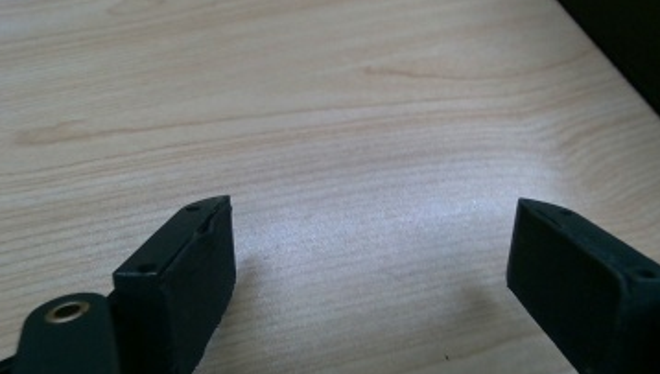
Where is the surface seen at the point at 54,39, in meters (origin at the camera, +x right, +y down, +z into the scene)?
(-0.103, -0.055, 0.150)

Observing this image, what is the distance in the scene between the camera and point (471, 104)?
5.51 inches

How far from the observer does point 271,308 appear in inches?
4.11

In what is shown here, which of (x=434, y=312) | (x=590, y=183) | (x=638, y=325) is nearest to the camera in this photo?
(x=638, y=325)

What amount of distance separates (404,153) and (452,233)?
30 millimetres

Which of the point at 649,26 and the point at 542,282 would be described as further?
the point at 649,26

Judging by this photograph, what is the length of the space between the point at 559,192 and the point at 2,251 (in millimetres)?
164

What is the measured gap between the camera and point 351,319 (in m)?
0.104

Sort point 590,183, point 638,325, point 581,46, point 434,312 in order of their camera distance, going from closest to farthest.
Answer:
point 638,325
point 434,312
point 590,183
point 581,46

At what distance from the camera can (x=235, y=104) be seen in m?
0.137

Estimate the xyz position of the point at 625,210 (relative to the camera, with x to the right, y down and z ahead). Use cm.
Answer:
(9.1, 0.7, 12.1)

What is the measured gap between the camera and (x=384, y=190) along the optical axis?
0.122 metres

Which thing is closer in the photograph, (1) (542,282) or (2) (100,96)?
(1) (542,282)

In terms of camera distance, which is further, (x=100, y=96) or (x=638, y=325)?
(x=100, y=96)

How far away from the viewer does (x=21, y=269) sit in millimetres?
108

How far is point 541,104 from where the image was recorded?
14.1 centimetres

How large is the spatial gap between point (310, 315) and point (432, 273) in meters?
0.035

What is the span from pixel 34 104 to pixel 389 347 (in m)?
0.139

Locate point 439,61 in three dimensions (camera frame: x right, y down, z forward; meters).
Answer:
(0.041, -0.047, 0.149)

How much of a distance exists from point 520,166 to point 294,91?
0.261 ft

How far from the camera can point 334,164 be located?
126 millimetres

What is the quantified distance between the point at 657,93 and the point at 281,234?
0.451ft

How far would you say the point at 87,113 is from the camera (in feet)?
0.438
